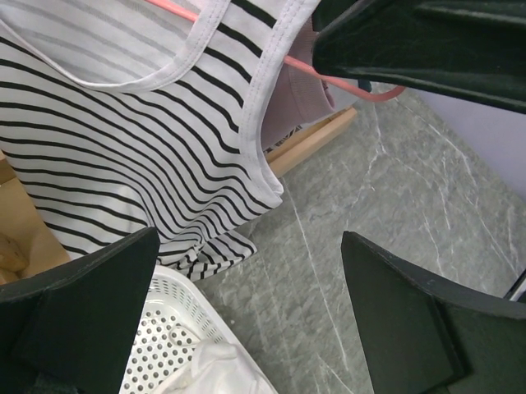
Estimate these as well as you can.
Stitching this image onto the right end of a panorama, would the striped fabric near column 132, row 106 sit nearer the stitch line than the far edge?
Yes.
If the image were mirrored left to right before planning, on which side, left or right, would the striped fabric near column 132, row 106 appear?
Right.
